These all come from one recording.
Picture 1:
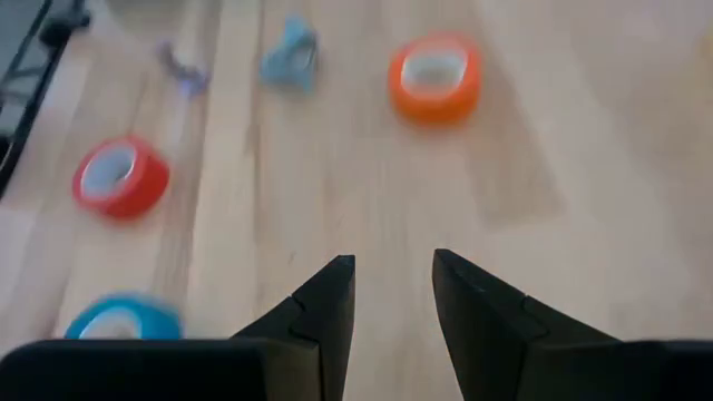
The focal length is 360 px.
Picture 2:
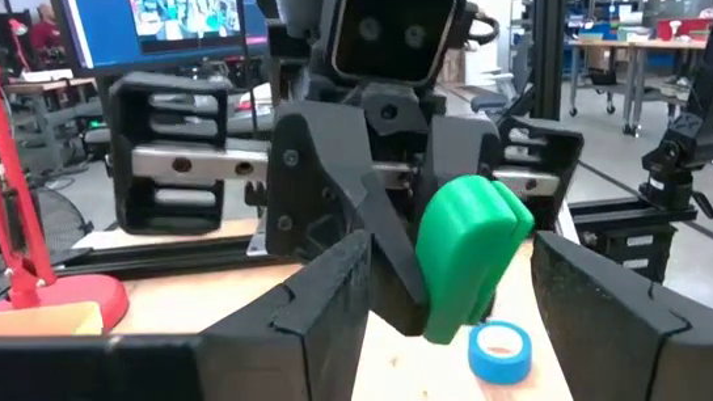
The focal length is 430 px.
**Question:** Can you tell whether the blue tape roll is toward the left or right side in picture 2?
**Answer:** right

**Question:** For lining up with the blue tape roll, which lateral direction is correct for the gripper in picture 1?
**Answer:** left

